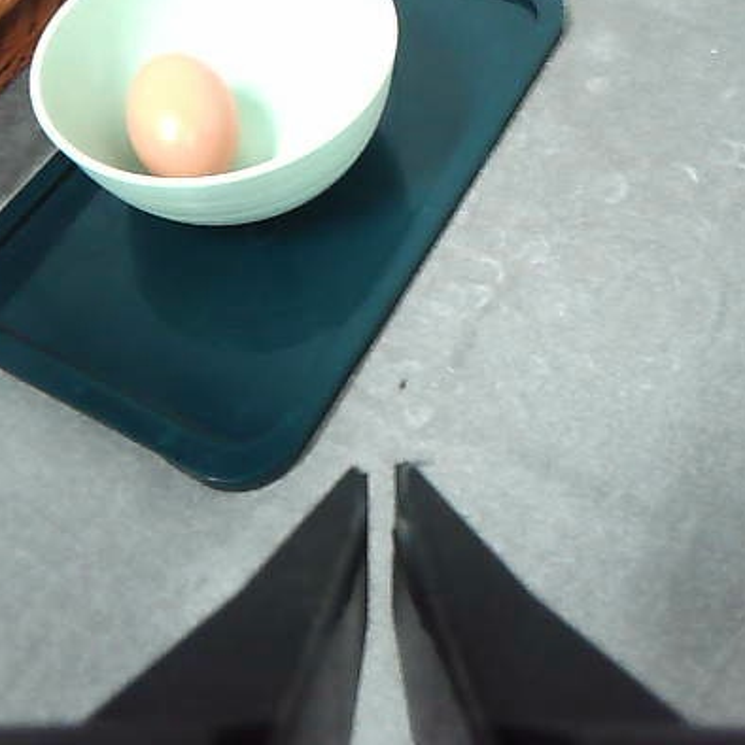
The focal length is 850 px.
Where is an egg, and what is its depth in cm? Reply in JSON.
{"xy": [180, 114], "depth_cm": 31.4}
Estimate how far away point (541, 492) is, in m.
0.277
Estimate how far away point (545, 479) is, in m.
0.279
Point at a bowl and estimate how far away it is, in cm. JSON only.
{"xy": [307, 29], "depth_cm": 34.1}
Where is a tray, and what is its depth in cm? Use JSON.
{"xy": [326, 311], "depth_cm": 31.5}
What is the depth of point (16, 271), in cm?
33.6
